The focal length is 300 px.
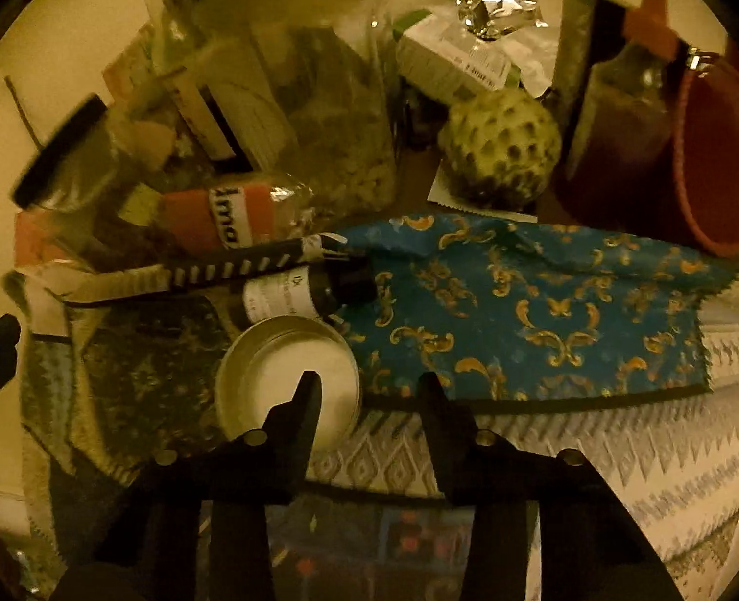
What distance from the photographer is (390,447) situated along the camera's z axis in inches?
4.71

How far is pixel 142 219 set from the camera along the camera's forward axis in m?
0.154

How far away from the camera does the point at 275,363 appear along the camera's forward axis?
13.5 cm

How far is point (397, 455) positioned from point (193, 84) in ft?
0.812

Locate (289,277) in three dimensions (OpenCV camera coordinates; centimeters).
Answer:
(-4.0, -1.2, 14.5)

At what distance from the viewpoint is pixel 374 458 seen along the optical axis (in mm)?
119

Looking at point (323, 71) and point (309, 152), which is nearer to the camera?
point (323, 71)

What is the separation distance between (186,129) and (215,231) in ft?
0.382

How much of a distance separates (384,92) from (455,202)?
9.0cm

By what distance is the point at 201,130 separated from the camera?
17.1cm

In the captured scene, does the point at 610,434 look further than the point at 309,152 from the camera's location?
No

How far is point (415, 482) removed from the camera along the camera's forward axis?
109 millimetres

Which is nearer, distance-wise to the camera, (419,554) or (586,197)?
(419,554)

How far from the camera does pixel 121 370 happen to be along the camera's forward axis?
0.473ft

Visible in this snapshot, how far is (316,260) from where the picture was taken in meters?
0.149

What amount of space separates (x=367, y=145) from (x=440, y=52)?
0.092 m

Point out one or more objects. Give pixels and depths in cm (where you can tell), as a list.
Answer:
- bumpy green fruit [501, 146]: 14.5 cm
- small dark bottle [305, 290]: 14.3 cm
- crumpled orange wrapper [212, 217]: 12.9 cm
- red cup [718, 163]
- round metal tin [276, 360]: 13.5 cm

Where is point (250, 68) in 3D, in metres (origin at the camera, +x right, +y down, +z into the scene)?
(-0.069, -0.138, 0.129)
